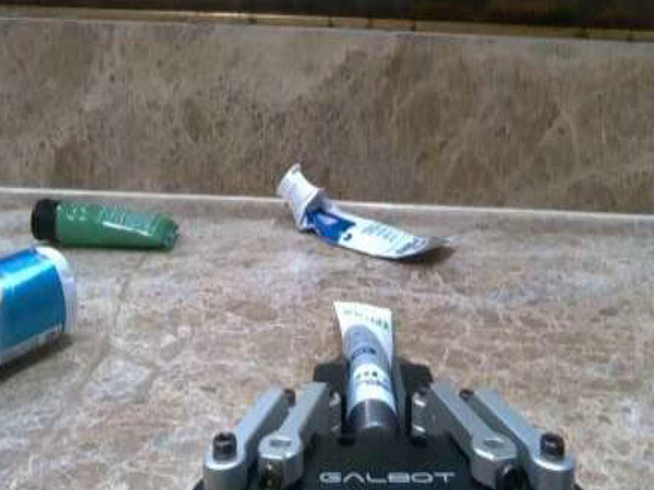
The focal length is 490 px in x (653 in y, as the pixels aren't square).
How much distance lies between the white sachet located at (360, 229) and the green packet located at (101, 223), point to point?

~193 mm

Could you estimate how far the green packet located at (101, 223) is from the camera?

~360 mm

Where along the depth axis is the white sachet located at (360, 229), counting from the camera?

~393 mm

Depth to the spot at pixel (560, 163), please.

~447 mm

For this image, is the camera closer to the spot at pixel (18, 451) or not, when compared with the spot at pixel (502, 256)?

yes

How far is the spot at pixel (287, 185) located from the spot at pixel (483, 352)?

~200 mm

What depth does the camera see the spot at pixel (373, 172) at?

~459 mm

